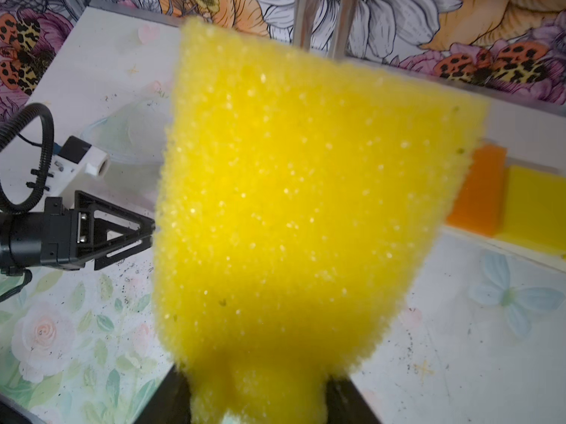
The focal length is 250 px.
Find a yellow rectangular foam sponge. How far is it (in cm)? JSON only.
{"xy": [542, 194], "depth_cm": 29.5}
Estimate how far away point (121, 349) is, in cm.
39.0
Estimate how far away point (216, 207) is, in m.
0.062
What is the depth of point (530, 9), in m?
0.346
